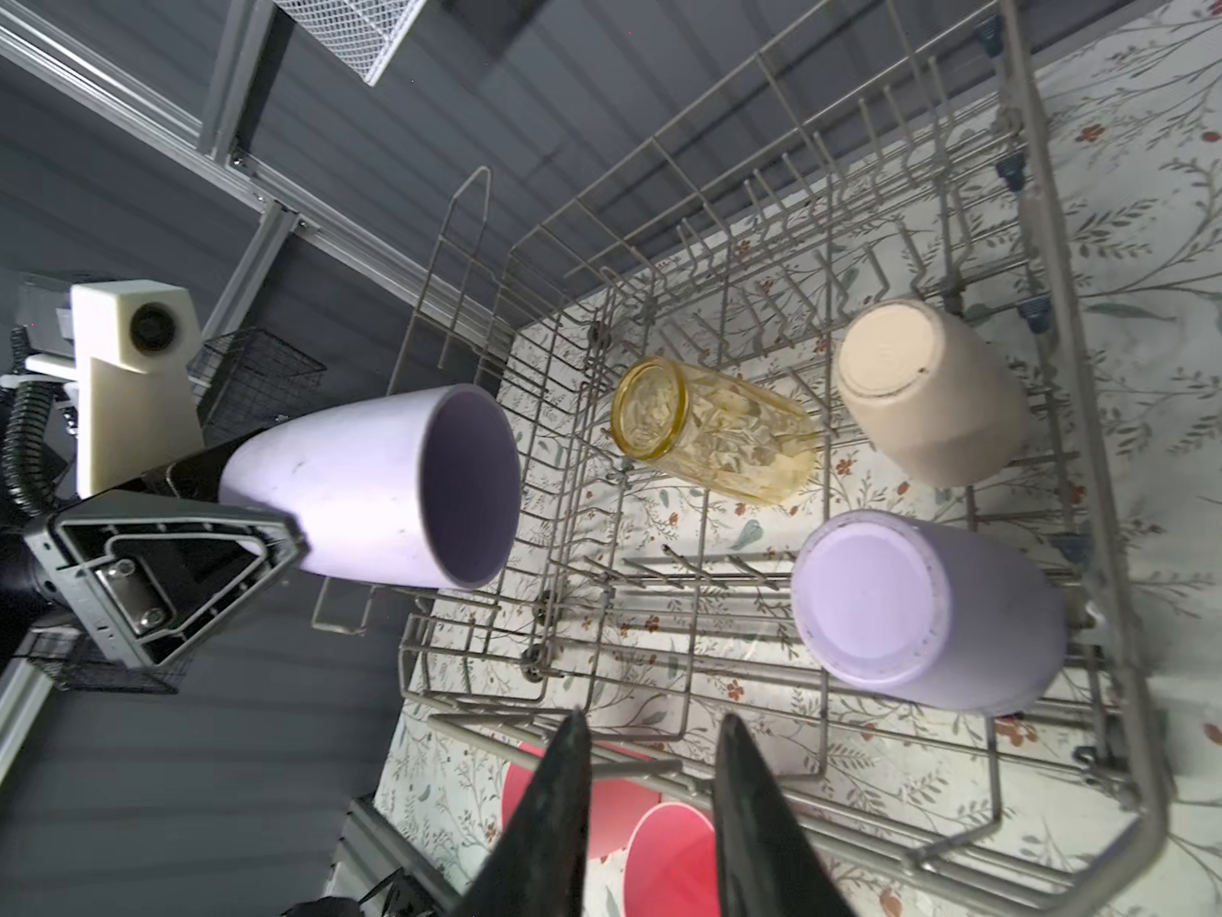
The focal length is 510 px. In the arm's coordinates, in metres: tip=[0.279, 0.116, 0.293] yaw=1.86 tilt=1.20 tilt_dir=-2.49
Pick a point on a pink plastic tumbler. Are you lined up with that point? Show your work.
Pink plastic tumbler: at (670, 880)
Spot straight below the gripper: (1002, 783)
Error right in the picture ≈ -0.174 m
Error up in the picture ≈ -0.041 m
Picture right, in the arm's axes = (cos(yaw), sin(yaw)) = (cos(1.86), sin(1.86)) = (-0.285, 0.958)
Picture up, in the arm's axes = (-sin(yaw), cos(yaw)) = (-0.958, -0.285)
Move = error right × picture right + error up × picture up = -0.174 × (-0.285, 0.958) + (-0.041) × (-0.958, -0.285) = (0.089, -0.155) m
Goal = tip + move = (0.279, 0.116) + (0.089, -0.155) = (0.368, -0.039) m
Length of the move = √(0.089² + (-0.155)²) = 0.179 m
Lined up (within 0.02 m)? 0.179 ≥ 0.02, so no
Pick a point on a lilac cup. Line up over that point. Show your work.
Lilac cup: at (930, 616)
Spot straight below the gripper: (1002, 783)
Error right in the picture ≈ 0.027 m, ignoring height (the point only appears left of the landing spot because of the viewpoint)
Error up in the picture ≈ 0.040 m
Picture right, in the arm's axes = (cos(yaw), sin(yaw)) = (cos(1.86), sin(1.86)) = (-0.285, 0.958)
Picture up, in the arm's axes = (-sin(yaw), cos(yaw)) = (-0.958, -0.285)
Move = error right × picture right + error up × picture up = 0.027 × (-0.285, 0.958) + 0.040 × (-0.958, -0.285) = (-0.046, 0.014) m
Goal = tip + move = (0.279, 0.116) + (-0.046, 0.014) = (0.233, 0.130) m
Length of the move = √((-0.046)² + 0.014²) = 0.048 m
Lined up before the move (within 0.02 m)? 0.048 ≥ 0.02, so no
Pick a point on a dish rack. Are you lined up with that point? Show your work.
Dish rack: at (629, 622)
Spot straight below the gripper: (1002, 783)
Error right in the picture ≈ -0.275 m
Error up in the picture ≈ 0.134 m
Picture right, in the arm's axes = (cos(yaw), sin(yaw)) = (cos(1.86), sin(1.86)) = (-0.285, 0.958)
Picture up, in the arm's axes = (-sin(yaw), cos(yaw)) = (-0.958, -0.285)
Move = error right × picture right + error up × picture up = -0.275 × (-0.285, 0.958) + 0.134 × (-0.958, -0.285) = (-0.050, -0.302) m
Goal = tip + move = (0.279, 0.116) + (-0.050, -0.302) = (0.229, -0.186) m
Length of the move = √((-0.050)² + (-0.302)²) = 0.306 m
Lined up (within 0.02 m)? 0.306 ≥ 0.02, so no
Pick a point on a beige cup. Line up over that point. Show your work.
Beige cup: at (930, 390)
Spot straight below the gripper: (1002, 783)
Error right in the picture ≈ 0.048 m, ignoring height (the point only appears left of the landing spot because of the viewpoint)
Error up in the picture ≈ 0.135 m
Picture right, in the arm's axes = (cos(yaw), sin(yaw)) = (cos(1.86), sin(1.86)) = (-0.285, 0.958)
Picture up, in the arm's axes = (-sin(yaw), cos(yaw)) = (-0.958, -0.285)
Move = error right × picture right + error up × picture up = 0.048 × (-0.285, 0.958) + 0.135 × (-0.958, -0.285) = (-0.143, 0.008) m
Goal = tip + move = (0.279, 0.116) + (-0.143, 0.008) = (0.136, 0.124) m
Length of the move = √((-0.143)² + 0.008²) = 0.143 m
Lined up before the move (within 0.02 m)? 0.143 ≥ 0.02, so no
